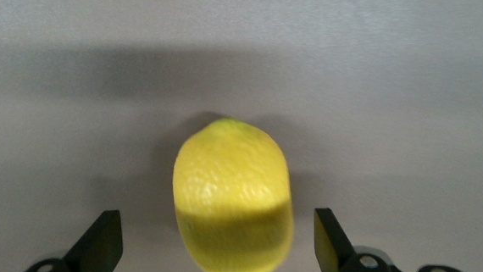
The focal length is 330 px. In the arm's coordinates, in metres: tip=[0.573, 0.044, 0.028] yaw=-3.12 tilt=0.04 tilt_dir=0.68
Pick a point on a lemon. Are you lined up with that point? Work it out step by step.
Lemon: pixel (231, 188)
Where the gripper would land: (218, 213)
Offset right in the picture: about 0.007 m
Offset up in the picture: about 0.023 m
Picture right, in the arm's axes = (cos(yaw), sin(yaw)) = (cos(-3.12), sin(-3.12)) = (-1.000, -0.022)
Picture up, in the arm's axes = (-sin(yaw), cos(yaw)) = (0.022, -1.000)
Move = offset right * picture right + offset up * picture up = 0.007 * (-1.000, -0.022) + 0.023 * (0.022, -1.000) = (-0.006, -0.023) m
New position = tip + move = (0.573, 0.044) + (-0.006, -0.023) = (0.567, 0.021) m
Distance to move = sqrt((-0.006)^2 + (-0.023)^2) = 0.024 m
Lined up (within 0.02 m)? 0.024 >= 0.02, so no
